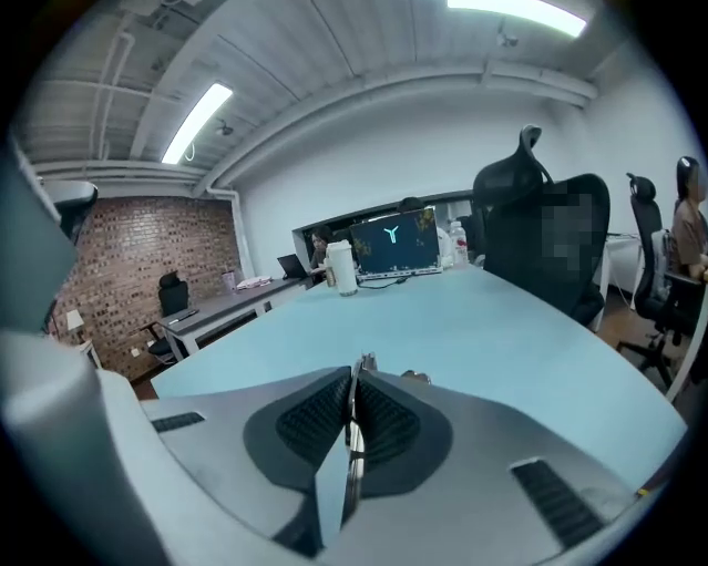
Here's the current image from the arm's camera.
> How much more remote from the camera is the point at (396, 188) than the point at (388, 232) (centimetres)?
roughly 106.9cm
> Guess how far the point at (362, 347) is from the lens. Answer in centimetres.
roughly 26.9cm
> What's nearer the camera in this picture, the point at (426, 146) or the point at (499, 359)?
the point at (499, 359)
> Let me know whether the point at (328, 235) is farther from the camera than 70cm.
yes
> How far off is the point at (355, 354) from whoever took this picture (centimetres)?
roughly 25.3cm
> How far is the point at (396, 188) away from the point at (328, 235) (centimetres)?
roughly 97.3cm
